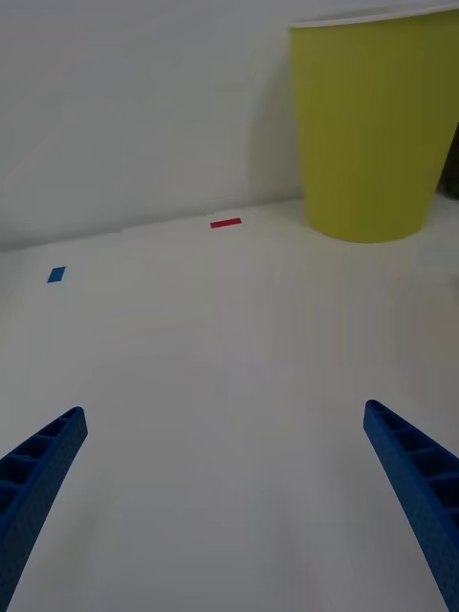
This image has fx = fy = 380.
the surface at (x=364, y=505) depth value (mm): 225
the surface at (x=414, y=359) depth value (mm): 309
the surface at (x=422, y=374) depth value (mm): 296
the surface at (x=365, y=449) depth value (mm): 253
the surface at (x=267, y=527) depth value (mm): 222
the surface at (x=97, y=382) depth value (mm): 334
